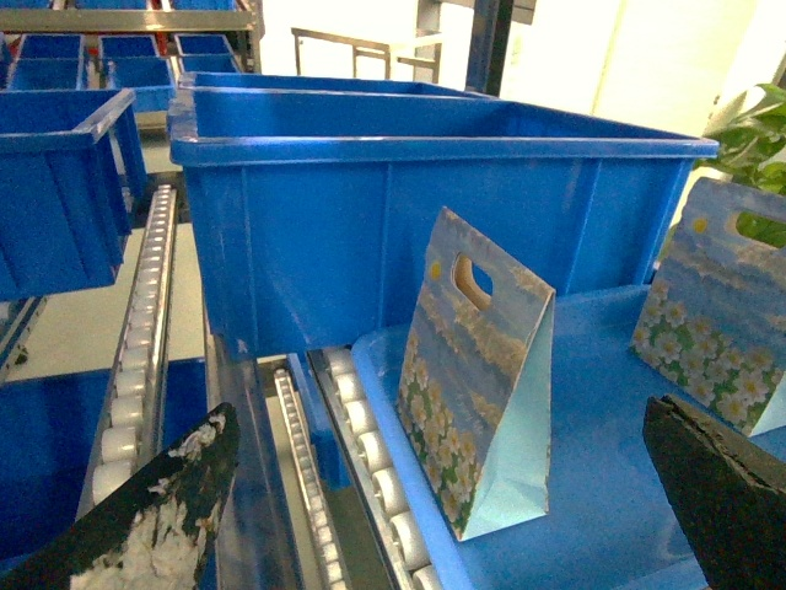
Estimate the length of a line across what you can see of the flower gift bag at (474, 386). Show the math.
True span ≈ 16.4 cm
Edges: (470, 538), (479, 233)
Span in pixels = √((479 − 470)² + (538 − 233)²) = 305 px
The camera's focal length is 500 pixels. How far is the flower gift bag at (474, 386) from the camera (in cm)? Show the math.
Distance from the camera = focal length × true span ÷ span in pixels = 500 × 16.4 ÷ 305 = 26.9 cm
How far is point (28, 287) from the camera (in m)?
0.519
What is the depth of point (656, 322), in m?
0.411
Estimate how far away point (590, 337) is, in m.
0.465
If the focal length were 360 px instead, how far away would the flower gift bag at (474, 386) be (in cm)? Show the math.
Distance from the camera = focal length × true span ÷ span in pixels = 360 × 16.4 ÷ 305 = 19.4 cm
